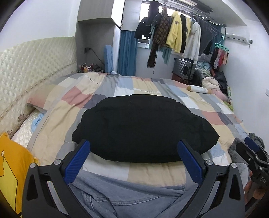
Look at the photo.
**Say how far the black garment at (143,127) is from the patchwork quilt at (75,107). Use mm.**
The straight-line distance between the black garment at (143,127) and the patchwork quilt at (75,107) is 444 mm.

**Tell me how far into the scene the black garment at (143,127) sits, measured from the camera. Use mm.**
The black garment at (143,127) sits 323 mm from the camera.

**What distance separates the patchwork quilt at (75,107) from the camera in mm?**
The estimated depth of the patchwork quilt at (75,107) from the camera is 551 mm.

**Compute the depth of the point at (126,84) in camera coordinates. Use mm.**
The depth of the point at (126,84) is 916 mm.

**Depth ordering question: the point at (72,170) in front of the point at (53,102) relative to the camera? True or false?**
true

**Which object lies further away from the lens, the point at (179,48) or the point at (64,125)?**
As for the point at (179,48) and the point at (64,125), the farther away is the point at (179,48).

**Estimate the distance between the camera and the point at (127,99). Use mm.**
The estimated depth of the point at (127,99) from the camera is 440 mm.

